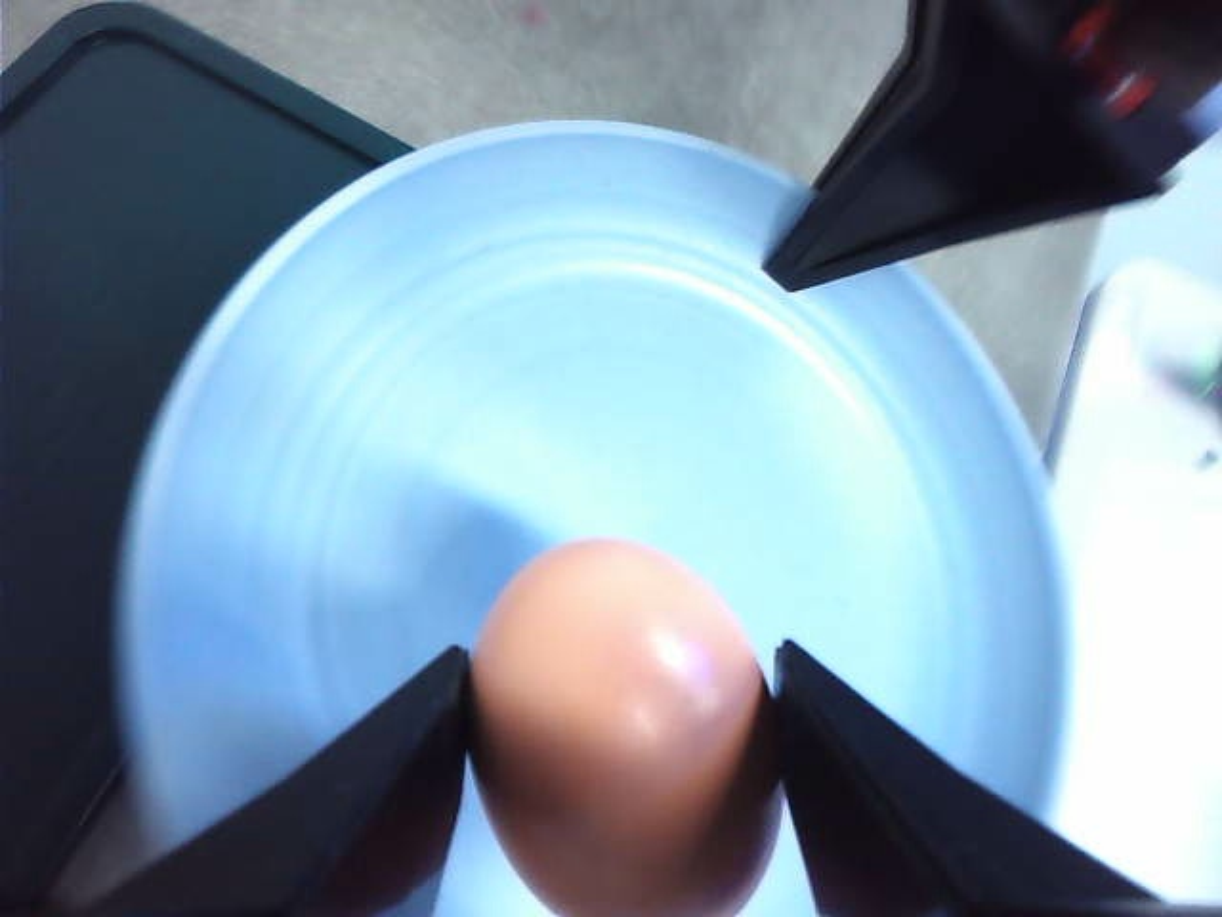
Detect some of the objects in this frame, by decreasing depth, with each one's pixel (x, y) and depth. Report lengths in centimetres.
- black tray: [146, 161]; 29.5 cm
- light blue bowl: [485, 352]; 21.9 cm

